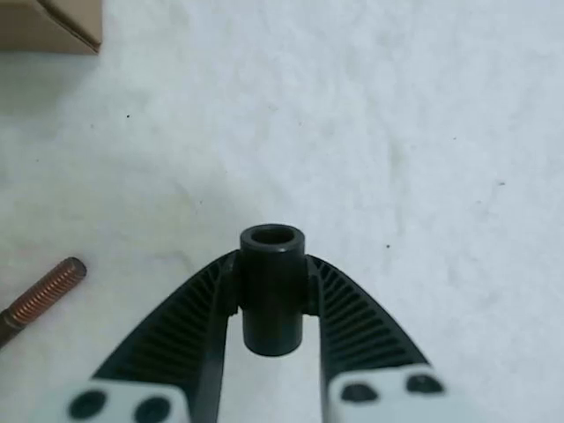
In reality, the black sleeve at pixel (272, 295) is 2.1 centimeters wide.
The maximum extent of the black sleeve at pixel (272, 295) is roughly 4.1 centimeters.
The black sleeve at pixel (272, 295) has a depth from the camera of 11.6 centimeters.
